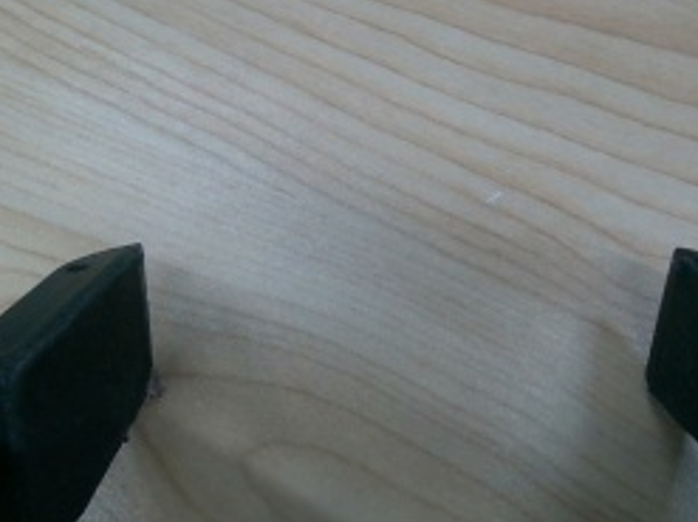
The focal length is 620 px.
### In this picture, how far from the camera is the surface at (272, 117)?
0.126 meters

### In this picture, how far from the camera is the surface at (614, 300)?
0.110 meters

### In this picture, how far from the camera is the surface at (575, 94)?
0.130 meters

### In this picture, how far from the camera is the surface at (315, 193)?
0.118 meters

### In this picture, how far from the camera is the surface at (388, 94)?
0.129 meters

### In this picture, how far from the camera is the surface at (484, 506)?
0.094 meters

